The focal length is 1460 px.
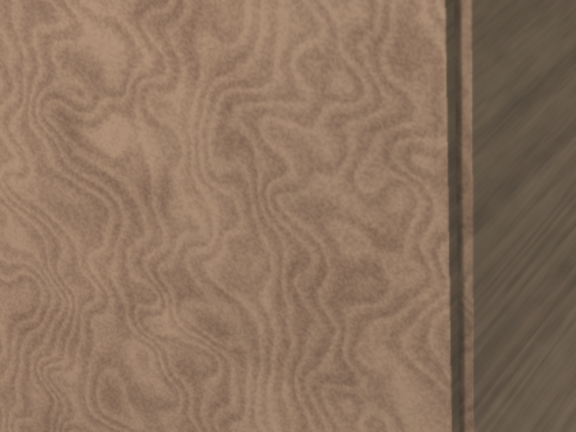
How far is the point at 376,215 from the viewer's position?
11.68 inches

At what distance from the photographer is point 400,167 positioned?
0.944ft

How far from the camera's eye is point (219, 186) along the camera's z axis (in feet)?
1.039

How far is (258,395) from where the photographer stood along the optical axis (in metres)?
0.341

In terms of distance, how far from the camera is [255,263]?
322 millimetres

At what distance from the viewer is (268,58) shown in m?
0.293

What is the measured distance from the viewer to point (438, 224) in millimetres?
289

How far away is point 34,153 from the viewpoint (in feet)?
1.128
